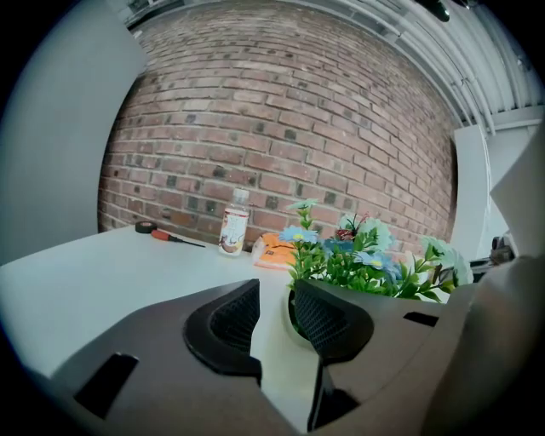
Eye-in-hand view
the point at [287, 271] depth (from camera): 32.9 centimetres.
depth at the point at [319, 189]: 41.4 centimetres.
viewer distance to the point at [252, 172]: 39.0 centimetres.
